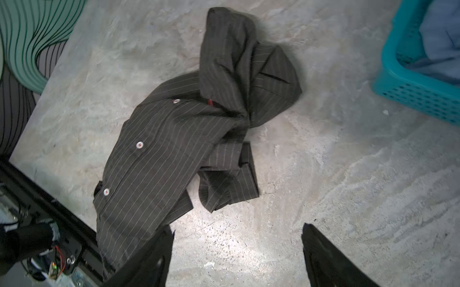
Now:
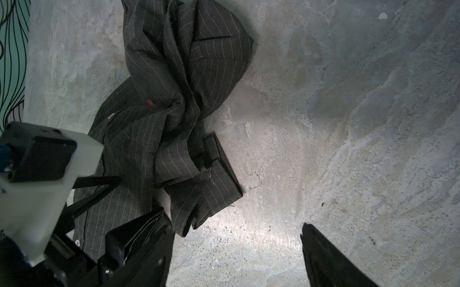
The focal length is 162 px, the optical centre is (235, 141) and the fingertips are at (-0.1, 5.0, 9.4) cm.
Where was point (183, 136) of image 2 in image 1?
[239, 140]
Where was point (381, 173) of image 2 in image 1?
[358, 211]
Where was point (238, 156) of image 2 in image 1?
[263, 166]
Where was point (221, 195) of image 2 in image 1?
[242, 191]
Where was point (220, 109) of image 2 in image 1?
[260, 127]
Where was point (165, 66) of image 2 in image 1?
[237, 84]
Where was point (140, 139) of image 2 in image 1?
[207, 131]
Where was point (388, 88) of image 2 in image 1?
[377, 158]
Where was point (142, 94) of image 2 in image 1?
[205, 93]
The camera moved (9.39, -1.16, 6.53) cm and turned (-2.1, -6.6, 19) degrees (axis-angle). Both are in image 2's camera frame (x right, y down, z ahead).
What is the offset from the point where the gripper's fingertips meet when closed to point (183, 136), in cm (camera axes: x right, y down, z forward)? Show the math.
Same point in image 1: (239, 140)
Lens distortion: small
Without the rotation = (239, 140) rotated by (2.1, 6.6, -19) degrees = (256, 130)
Disparity in x = 256 - 183 = 73 px
Pixels from centre = 256 - 235 = 21 px
Depth = (focal length * move right - pixels from centre * move ahead) / disparity = (162 * 9.39 - 21 * 6.53) / 73 = (1521.18 - 137.13) / 73 = 1384.05 / 73 = 19.0 cm
Right of the camera = (x - centre x) * depth / focal length = (183 - 235) * 19.0 / 162 = -6.1 cm
Down from the camera = (y - centre y) * depth / focal length = (136 - 141) * 19.0 / 162 = -0.6 cm
Offset = (right, down, depth) - fingertips = (-6.1, -0.6, 19.0) - (-0.1, 5.0, 9.4) = (-6.0, -5.6, 9.6) cm
Would the fingertips close on that exact spot? no
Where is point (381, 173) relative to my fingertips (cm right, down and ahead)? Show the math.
Same point in image 1: (358, 211)
Lens distortion: small, but non-square pixels can throw off triangulation
Depth ~ 18.0 cm
Right of the camera ~ 16.2 cm
Down from the camera ~ 3.4 cm
Offset = (right, down, depth) - fingertips = (16.2, 3.4, 18.0) - (-0.1, 5.0, 9.4) = (16.3, -1.6, 8.6) cm
Would the fingertips close on that exact spot? no
